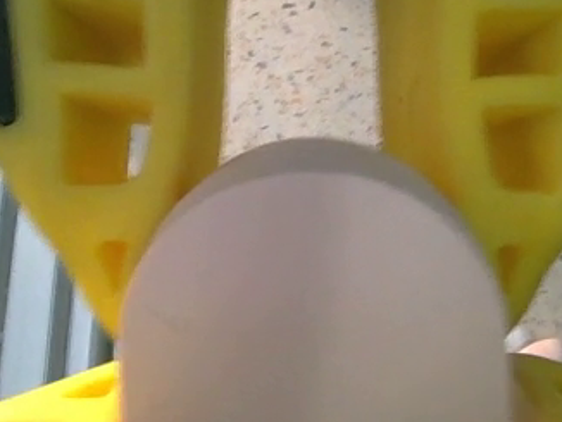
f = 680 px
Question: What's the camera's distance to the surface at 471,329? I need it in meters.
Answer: about 0.066 m

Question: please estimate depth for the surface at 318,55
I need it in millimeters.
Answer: about 282 mm

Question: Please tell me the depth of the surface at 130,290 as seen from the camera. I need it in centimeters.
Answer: about 6.8 cm

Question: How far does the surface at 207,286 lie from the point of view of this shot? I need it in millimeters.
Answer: about 67 mm

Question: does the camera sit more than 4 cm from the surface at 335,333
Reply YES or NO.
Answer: YES

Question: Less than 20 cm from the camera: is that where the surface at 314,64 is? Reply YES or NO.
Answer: NO

